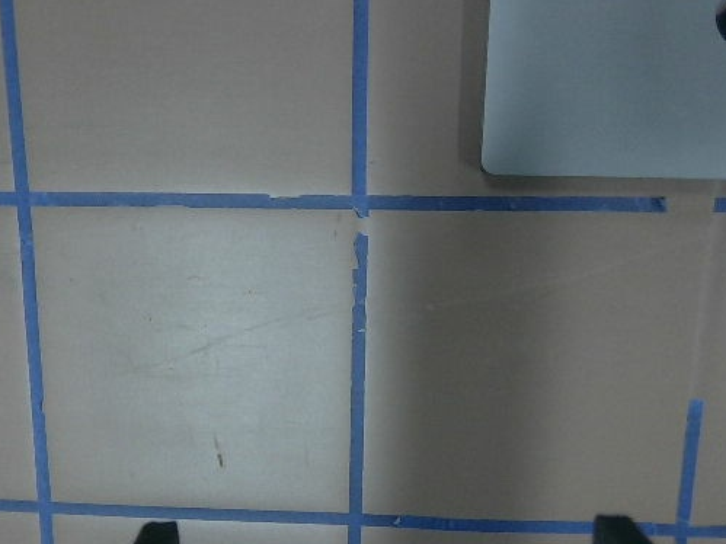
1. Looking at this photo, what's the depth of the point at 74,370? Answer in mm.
approximately 489 mm
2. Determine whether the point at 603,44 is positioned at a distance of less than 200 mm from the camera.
no
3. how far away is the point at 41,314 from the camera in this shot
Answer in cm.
approximately 48.2 cm
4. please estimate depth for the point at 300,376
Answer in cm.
approximately 48.8 cm
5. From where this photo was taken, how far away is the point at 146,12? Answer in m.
approximately 0.448 m
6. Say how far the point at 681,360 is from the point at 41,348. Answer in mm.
approximately 461 mm
